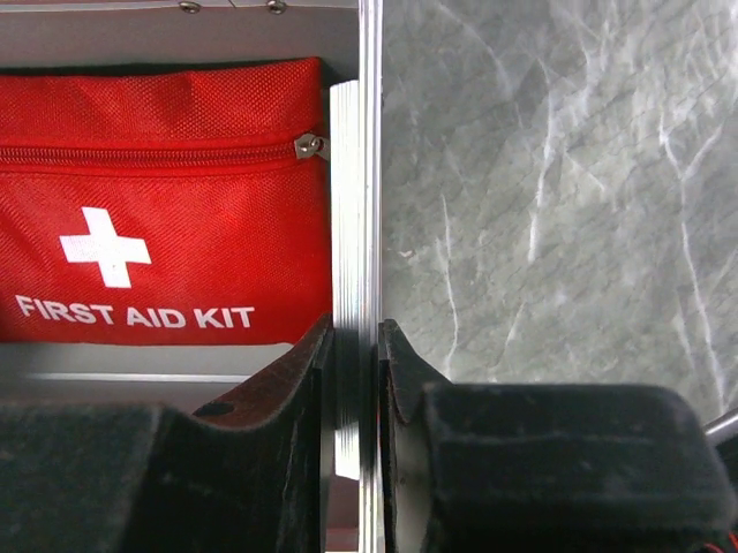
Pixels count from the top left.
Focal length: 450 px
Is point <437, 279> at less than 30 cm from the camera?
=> yes
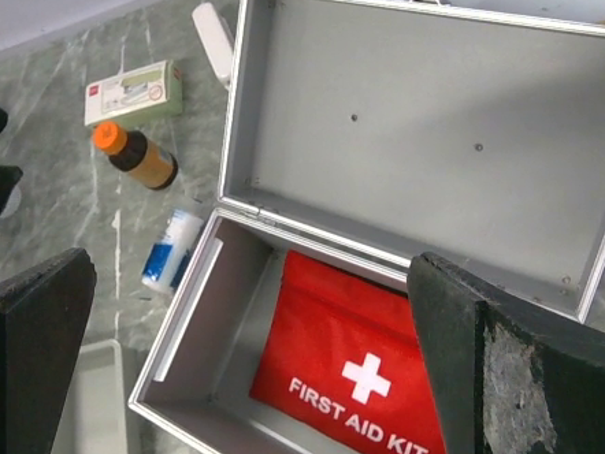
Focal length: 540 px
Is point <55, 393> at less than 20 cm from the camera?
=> yes
